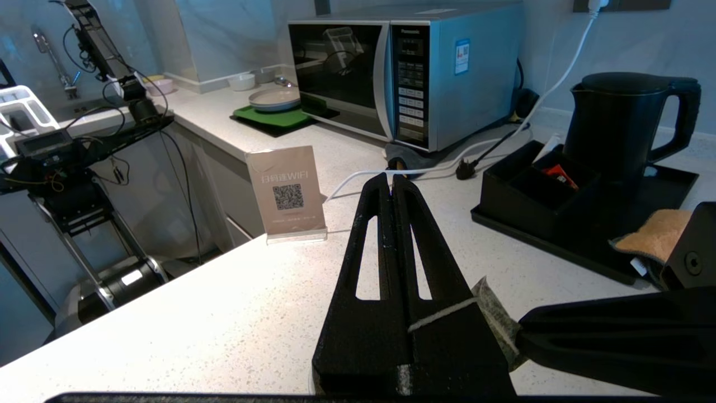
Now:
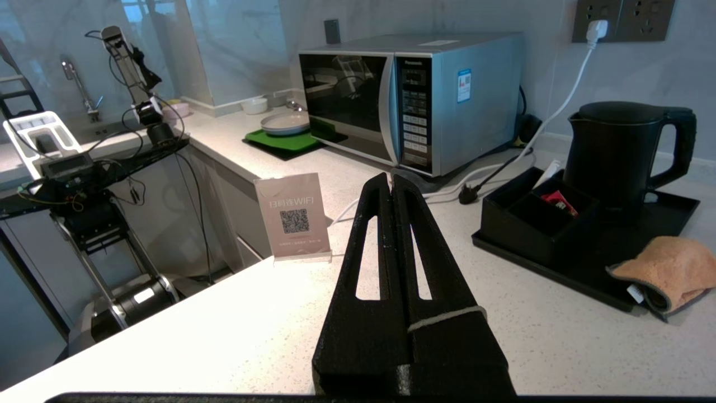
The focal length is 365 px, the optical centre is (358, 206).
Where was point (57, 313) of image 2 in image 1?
[42, 297]
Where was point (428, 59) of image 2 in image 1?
[426, 27]
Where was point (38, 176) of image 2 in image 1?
[13, 154]
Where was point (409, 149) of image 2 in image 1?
[404, 124]
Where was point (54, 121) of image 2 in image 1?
[28, 96]
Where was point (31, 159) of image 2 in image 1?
[4, 137]
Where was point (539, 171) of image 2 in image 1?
[539, 144]
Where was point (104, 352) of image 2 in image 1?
[91, 334]
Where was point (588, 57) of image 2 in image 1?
[589, 27]
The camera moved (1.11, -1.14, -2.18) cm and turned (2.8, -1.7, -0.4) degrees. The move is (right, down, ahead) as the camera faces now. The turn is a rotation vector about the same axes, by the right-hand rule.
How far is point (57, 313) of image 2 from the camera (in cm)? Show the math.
In image 1: (42, 297)
Lens distortion: small
Without the rotation = (42, 297) rotated by (-2.8, 1.7, 0.4) degrees = (56, 312)
Shift in x = 56 − 57 = -1 px, too small to triangulate
Depth ≈ 149.6 cm
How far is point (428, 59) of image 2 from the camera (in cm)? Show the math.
In image 1: (426, 27)
Lens distortion: small
Without the rotation = (426, 27) rotated by (-2.8, 1.7, 0.4) degrees = (437, 48)
Shift in y = 48 − 59 = -11 px
Pixels from centre = 48 − 206 = -158 px
Depth = (focal length × move down − pixels from centre × move ahead) / shift = (365 × (-1.14) − (-158) × (-2.18)) / (-11) = (-416.1 − 344.44) / (-11) = -760.54 / (-11) = 69.1 cm
